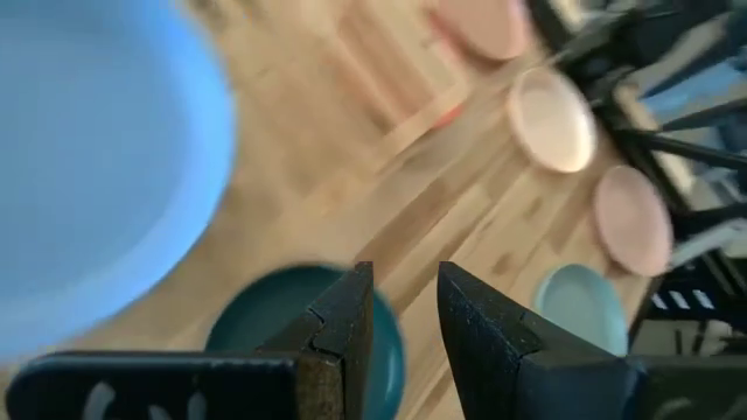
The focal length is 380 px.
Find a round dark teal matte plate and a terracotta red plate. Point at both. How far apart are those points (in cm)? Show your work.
Round dark teal matte plate: at (273, 301), depth ≈ 36.4 cm
Terracotta red plate: at (634, 223), depth ≈ 70.1 cm
Difference in the image plane ≈ 58.6 cm
Depth difference = 70.1 - 36.4 = 33.7 cm
Distance = sqrt(difference in the image plane^2 + depth difference^2) = sqrt(58.6^2 + 33.7^2) = 67.6 cm
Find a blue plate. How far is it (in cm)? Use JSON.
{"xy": [577, 301], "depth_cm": 57.5}
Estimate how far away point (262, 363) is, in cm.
3.5
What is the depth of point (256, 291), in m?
0.351
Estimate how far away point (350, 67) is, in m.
0.277
